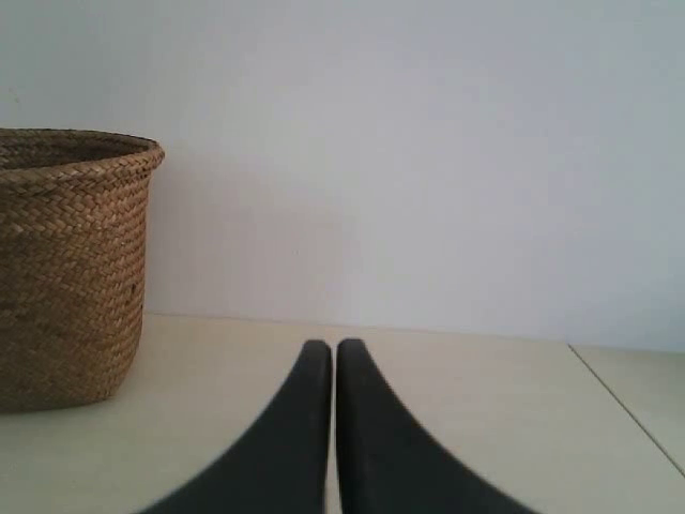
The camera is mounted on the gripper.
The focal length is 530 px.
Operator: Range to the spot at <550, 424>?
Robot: 54.8 centimetres
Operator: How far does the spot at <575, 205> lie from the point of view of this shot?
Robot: 65.9 centimetres
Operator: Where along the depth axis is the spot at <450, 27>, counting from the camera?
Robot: 58.6 centimetres
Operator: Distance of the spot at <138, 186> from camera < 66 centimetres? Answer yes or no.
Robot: yes
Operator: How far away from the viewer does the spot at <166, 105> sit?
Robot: 61.1 centimetres
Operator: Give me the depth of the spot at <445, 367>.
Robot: 63.9 centimetres
